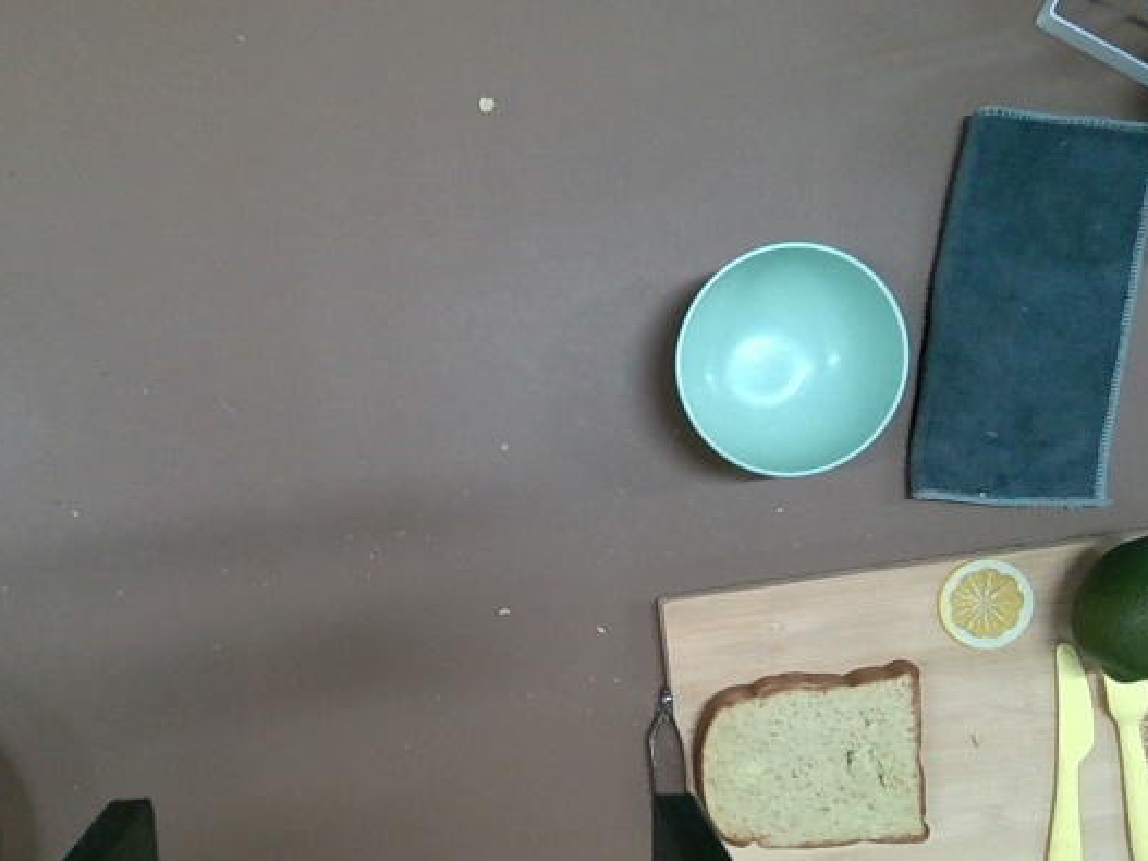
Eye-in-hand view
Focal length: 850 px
What's the minimum gripper opening that fits around the lemon slice at 987,596? A rough figure will do.
~2 inches.

Range to the wooden cutting board at 837,624? A rough figure will do.
~21 inches.

